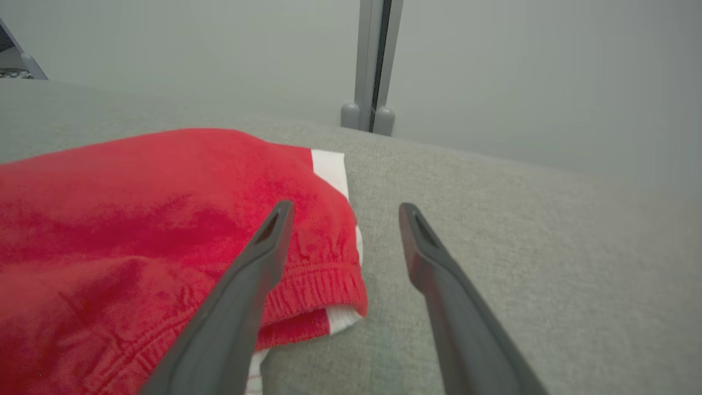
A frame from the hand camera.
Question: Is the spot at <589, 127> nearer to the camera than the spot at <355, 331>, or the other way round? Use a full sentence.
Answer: Of the spot at <355, 331> and the spot at <589, 127>, nearest the camera position is the spot at <355, 331>.

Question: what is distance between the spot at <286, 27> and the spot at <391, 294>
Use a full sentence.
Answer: The spot at <286, 27> and the spot at <391, 294> sit about 0.483 m from each other.

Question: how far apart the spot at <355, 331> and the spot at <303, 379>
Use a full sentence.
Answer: The spot at <355, 331> and the spot at <303, 379> are 0.030 m apart.

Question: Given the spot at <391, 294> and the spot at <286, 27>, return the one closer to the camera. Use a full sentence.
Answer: Of the spot at <391, 294> and the spot at <286, 27>, nearest the camera position is the spot at <391, 294>.

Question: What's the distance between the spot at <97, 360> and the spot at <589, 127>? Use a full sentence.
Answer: The spot at <97, 360> and the spot at <589, 127> sit about 0.619 m from each other.

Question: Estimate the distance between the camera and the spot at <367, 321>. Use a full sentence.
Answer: The camera sees the spot at <367, 321> at a depth of 0.129 m.

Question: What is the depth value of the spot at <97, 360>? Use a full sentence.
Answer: Seen from the camera, the spot at <97, 360> lies at a depth of 0.075 m.

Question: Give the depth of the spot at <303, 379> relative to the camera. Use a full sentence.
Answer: The spot at <303, 379> sits 0.111 m from the camera.

